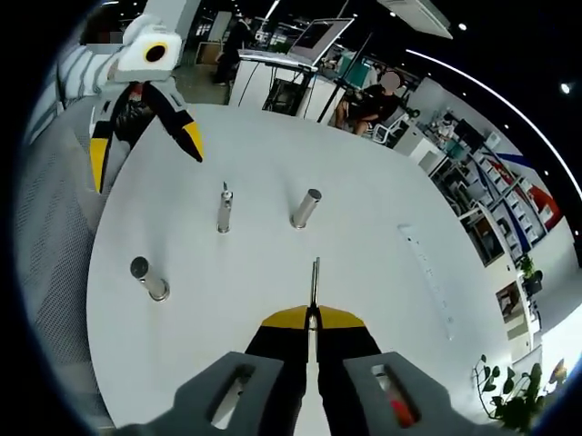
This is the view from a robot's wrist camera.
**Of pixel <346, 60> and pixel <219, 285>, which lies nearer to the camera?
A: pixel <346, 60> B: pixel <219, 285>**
B

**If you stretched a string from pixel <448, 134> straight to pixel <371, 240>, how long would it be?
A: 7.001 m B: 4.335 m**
B

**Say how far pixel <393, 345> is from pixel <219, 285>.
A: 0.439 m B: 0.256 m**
B

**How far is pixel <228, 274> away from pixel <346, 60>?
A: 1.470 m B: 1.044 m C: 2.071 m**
C

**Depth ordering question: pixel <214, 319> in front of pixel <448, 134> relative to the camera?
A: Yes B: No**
A

